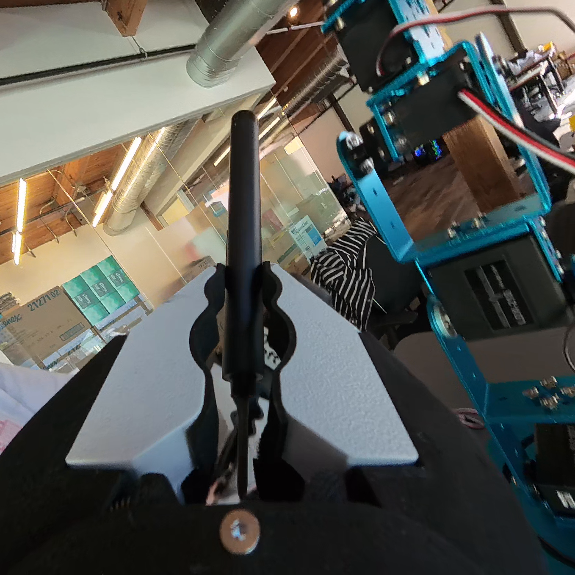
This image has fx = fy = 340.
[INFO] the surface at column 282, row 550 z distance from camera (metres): 0.048
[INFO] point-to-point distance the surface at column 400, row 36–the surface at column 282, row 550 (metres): 0.152
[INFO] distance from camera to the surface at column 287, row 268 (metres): 3.420
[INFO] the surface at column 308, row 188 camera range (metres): 3.897
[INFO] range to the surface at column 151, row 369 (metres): 0.079
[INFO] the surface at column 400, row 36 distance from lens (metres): 0.127
